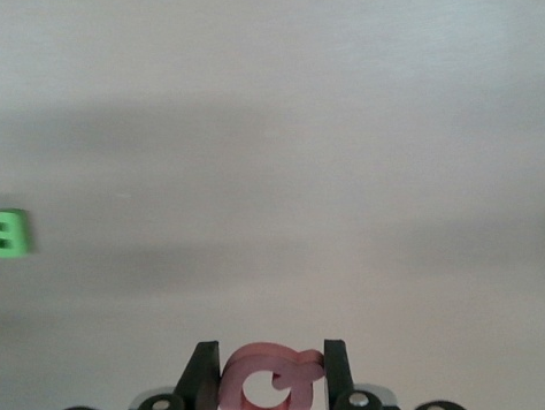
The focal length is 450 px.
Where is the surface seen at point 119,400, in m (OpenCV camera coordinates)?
(-0.115, 0.146, 0.341)

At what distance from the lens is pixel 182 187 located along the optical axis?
0.294m

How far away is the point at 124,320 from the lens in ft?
1.054

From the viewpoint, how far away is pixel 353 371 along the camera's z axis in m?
0.337

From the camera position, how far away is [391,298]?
320mm

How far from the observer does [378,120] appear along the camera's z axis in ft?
0.929

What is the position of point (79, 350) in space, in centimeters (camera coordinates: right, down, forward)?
(-13.8, 10.5, 32.8)

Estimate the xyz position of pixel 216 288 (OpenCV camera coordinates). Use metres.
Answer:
(-0.039, 0.058, 0.315)

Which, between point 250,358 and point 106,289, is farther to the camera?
point 106,289

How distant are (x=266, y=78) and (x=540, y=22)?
0.177 m

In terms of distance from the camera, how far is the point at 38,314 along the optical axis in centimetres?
31.9

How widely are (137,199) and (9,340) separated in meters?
0.142

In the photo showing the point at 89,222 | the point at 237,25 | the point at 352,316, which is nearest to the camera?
the point at 237,25

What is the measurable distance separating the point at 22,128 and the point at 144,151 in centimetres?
7.5

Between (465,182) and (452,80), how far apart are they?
0.227 ft

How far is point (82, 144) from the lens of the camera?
11.27 inches

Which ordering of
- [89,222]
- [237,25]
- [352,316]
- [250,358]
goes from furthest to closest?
[352,316] → [89,222] → [237,25] → [250,358]

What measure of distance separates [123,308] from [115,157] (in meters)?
0.107

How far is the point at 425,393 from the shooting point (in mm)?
344

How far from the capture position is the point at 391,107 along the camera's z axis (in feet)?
0.922

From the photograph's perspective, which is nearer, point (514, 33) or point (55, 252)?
point (514, 33)

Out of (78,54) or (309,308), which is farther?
(309,308)

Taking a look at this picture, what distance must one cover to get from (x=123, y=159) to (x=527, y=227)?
280mm
